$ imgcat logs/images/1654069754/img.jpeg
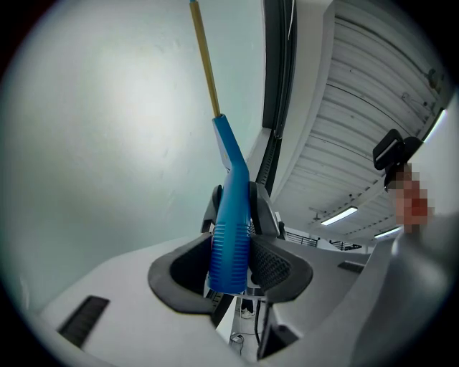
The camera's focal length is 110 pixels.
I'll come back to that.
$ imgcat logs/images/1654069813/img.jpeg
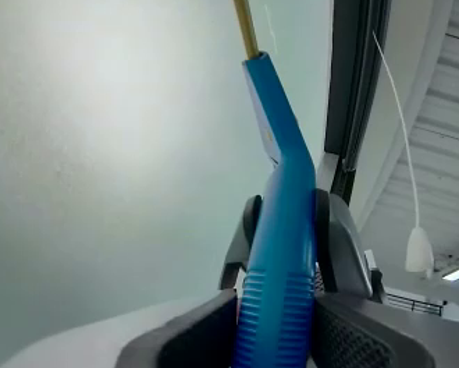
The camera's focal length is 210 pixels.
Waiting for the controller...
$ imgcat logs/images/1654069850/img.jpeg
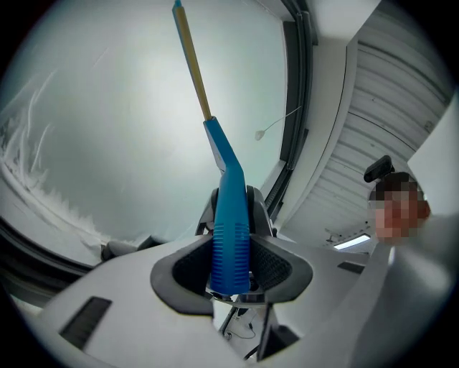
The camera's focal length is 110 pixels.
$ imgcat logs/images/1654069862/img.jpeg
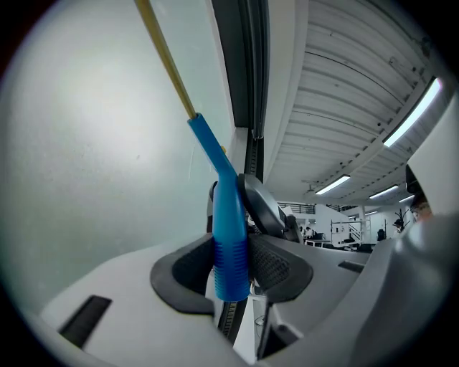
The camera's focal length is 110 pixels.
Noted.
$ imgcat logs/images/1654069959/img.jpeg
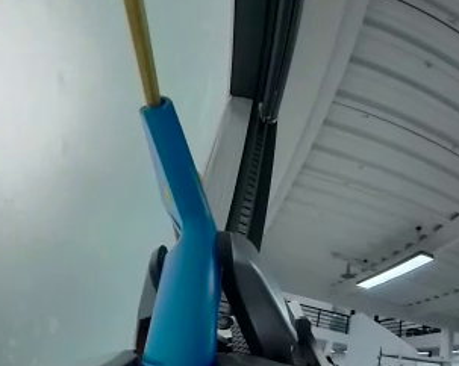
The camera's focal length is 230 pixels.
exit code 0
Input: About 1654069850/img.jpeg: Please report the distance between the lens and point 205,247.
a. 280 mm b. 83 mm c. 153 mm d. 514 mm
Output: b
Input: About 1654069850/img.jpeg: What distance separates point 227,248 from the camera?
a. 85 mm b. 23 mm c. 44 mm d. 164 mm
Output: a
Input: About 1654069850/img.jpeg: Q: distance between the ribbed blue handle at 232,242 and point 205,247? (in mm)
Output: 23 mm
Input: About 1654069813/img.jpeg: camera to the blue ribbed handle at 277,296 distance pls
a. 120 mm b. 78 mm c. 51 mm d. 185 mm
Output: b
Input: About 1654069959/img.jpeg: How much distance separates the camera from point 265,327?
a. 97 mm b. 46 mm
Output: a
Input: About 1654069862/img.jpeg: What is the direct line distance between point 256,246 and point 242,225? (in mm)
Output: 21 mm
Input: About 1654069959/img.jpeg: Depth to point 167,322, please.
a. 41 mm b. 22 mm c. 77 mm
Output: c
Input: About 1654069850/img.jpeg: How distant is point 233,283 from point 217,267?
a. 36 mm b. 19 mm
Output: b
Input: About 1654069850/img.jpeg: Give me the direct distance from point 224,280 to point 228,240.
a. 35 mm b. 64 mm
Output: a
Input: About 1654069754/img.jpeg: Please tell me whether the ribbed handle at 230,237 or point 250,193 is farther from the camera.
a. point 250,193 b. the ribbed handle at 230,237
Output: a
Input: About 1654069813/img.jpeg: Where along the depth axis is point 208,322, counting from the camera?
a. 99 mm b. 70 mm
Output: b
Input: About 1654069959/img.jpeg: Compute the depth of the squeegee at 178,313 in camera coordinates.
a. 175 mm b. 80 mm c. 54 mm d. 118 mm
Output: b
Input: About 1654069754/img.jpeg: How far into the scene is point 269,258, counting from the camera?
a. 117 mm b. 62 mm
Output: b
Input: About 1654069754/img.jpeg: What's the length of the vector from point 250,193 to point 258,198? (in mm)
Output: 10 mm
